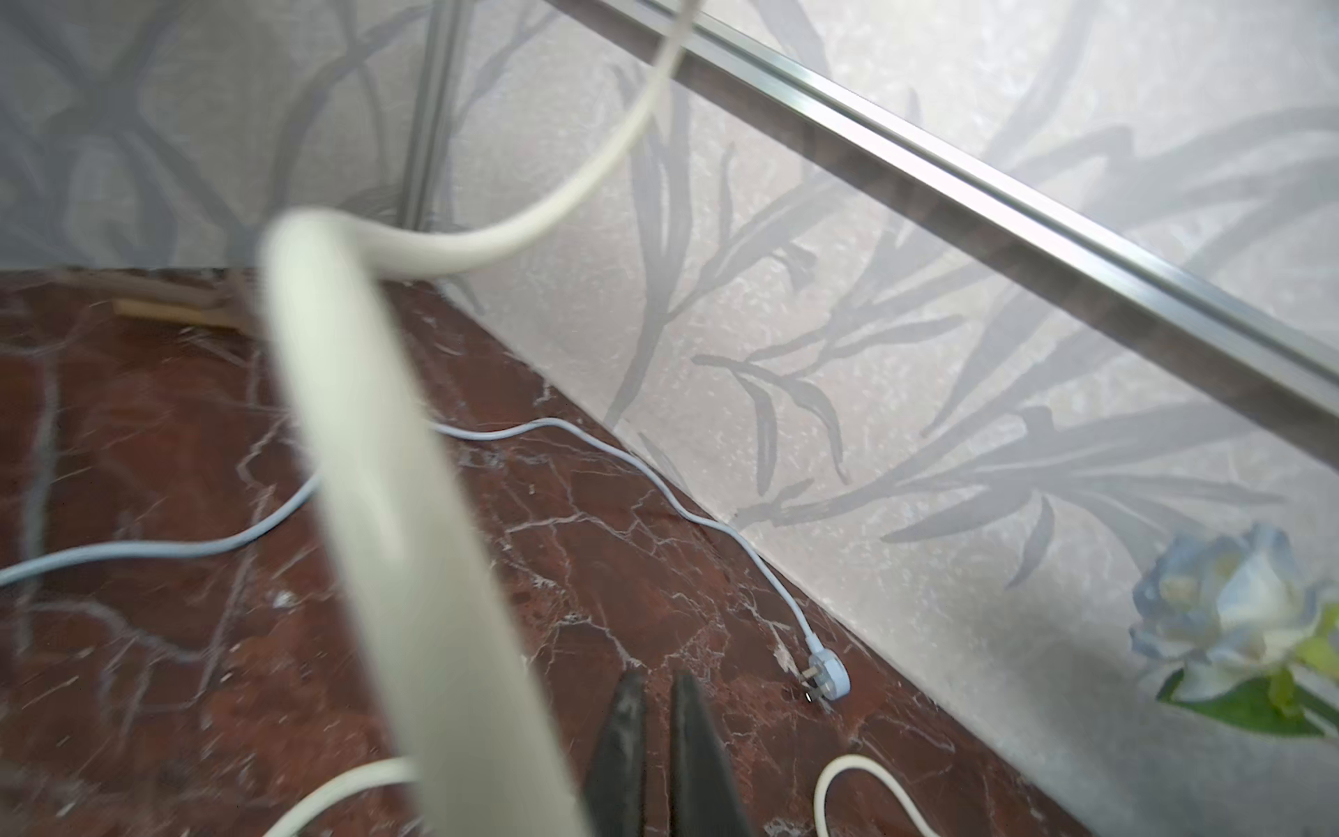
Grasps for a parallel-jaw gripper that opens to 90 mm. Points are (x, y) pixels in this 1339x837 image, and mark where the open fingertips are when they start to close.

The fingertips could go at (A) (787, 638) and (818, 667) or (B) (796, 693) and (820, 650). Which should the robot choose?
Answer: B

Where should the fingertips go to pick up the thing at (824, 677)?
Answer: [[788, 647], [844, 718]]

